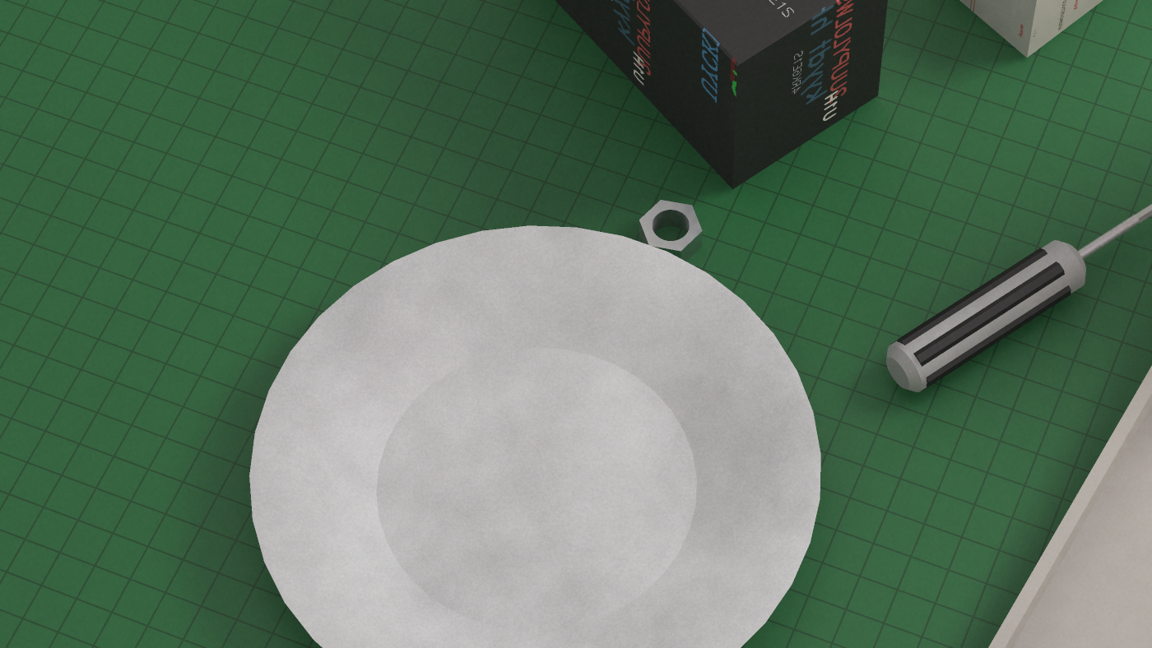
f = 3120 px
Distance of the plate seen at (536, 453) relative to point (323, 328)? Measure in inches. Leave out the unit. 3.3
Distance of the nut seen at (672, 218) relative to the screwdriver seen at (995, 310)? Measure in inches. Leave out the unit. 4.6
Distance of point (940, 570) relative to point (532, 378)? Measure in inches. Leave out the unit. 6.0
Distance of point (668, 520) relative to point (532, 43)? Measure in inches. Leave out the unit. 8.0
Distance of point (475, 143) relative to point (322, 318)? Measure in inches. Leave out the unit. 3.9
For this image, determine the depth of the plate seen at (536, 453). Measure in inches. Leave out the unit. 40.8
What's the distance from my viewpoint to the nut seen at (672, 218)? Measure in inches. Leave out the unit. 42.6
